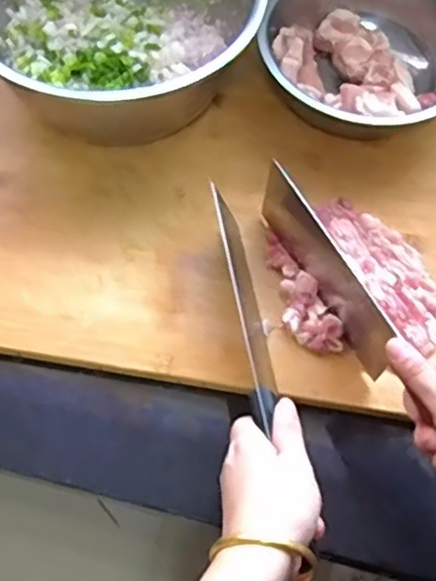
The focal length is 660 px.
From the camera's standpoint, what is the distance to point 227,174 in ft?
2.027

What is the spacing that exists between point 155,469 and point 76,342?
11.9 cm

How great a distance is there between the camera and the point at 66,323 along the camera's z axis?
1.772ft

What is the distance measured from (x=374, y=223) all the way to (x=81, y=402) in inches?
11.66

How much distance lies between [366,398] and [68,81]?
39.7 cm

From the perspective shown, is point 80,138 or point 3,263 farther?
point 80,138

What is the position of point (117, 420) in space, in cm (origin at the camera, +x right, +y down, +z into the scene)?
(-8.0, 10.4, 52.7)

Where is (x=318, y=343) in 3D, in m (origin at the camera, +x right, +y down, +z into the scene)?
(0.081, 0.043, 0.532)

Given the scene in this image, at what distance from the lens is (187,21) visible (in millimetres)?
639

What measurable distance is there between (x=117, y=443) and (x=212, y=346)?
10.8cm

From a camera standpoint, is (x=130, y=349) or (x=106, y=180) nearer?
(x=130, y=349)

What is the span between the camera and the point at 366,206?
0.603 m

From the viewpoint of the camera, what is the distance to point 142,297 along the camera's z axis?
0.553 m

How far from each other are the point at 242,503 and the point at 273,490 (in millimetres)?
19

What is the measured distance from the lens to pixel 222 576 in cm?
35.1

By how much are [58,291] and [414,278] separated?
0.303 m

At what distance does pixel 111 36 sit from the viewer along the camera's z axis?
617 mm

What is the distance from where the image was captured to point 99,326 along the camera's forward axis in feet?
1.774

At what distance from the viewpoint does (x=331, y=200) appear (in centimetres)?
60.2

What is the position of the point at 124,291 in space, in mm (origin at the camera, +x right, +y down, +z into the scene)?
(-80, 1, 556)

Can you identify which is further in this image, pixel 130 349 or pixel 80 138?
pixel 80 138
